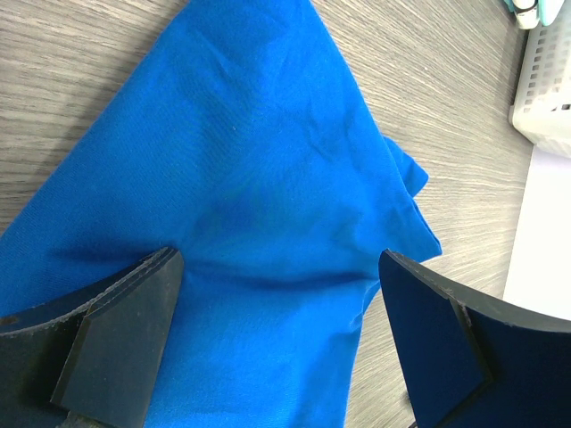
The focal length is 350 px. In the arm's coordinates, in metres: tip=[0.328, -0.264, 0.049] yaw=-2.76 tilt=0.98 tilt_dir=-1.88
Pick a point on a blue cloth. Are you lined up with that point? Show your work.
Blue cloth: pixel (238, 153)
Going straight down, the gripper lands at: (246, 248)
Gap right in the picture ≈ -0.006 m
Gap up in the picture ≈ 0.044 m
Picture right, in the arm's axes = (cos(yaw), sin(yaw)) = (cos(-2.76), sin(-2.76)) = (-0.928, -0.372)
Picture up, in the arm's axes = (-sin(yaw), cos(yaw)) = (0.372, -0.928)
Move = gap right × picture right + gap up × picture up = -0.006 × (-0.928, -0.372) + 0.044 × (0.372, -0.928) = (0.022, -0.039) m
Target = tip + move = (0.328, -0.264) + (0.022, -0.039) = (0.350, -0.303) m
Length of the move = √(0.022² + (-0.039)²) = 0.045 m
Lined up (within 0.02 m)? 0.045 ≥ 0.02, so no
